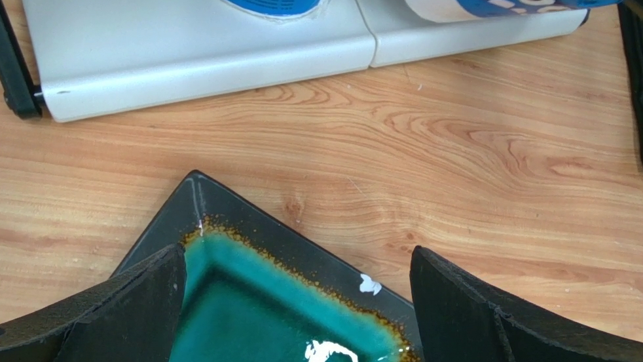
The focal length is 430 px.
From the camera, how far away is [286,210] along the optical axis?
30.2cm

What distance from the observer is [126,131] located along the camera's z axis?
0.284 metres

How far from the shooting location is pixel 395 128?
34.8 cm

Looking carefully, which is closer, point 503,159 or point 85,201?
point 85,201

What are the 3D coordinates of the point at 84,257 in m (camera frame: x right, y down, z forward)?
(-0.148, 0.047, 0.254)

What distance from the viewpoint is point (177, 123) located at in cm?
29.6

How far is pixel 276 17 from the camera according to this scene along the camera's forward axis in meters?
0.309

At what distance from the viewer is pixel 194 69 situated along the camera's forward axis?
28.1cm

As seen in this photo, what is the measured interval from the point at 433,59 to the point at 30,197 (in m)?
0.327

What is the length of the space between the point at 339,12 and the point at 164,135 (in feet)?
0.527

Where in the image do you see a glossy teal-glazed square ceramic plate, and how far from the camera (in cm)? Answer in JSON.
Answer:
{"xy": [268, 357], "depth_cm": 26.0}

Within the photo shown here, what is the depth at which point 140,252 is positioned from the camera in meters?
0.244

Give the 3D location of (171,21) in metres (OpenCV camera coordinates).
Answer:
(-0.102, -0.107, 0.287)

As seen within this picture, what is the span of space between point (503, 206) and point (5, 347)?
1.177 feet

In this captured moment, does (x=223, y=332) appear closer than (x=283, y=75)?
Yes

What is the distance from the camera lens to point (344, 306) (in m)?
0.276

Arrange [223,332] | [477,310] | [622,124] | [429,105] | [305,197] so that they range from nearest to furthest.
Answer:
1. [477,310]
2. [223,332]
3. [305,197]
4. [429,105]
5. [622,124]

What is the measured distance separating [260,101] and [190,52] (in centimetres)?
6.1
